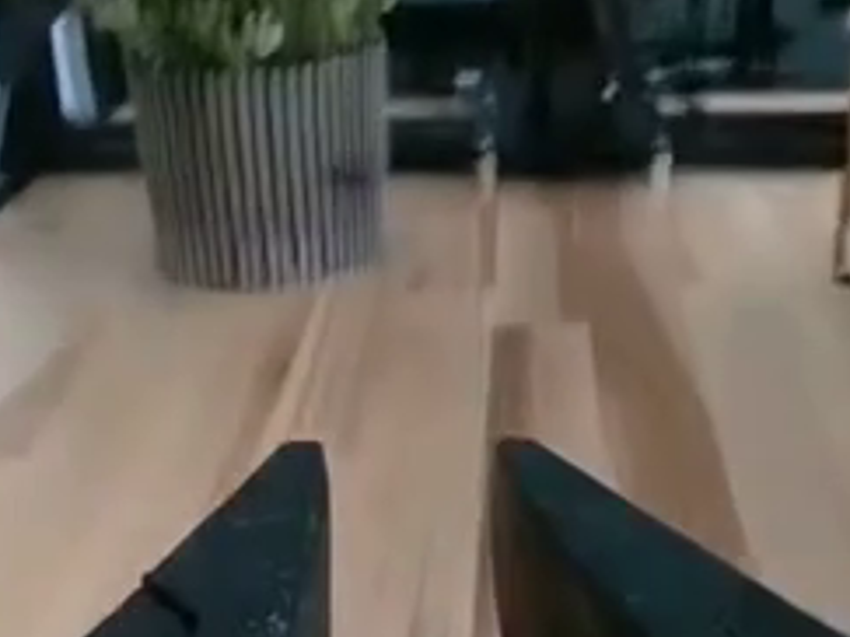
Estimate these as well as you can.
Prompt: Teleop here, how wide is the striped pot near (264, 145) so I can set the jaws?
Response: ~12.5 cm

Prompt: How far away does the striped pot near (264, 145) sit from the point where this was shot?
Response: ~55.2 cm

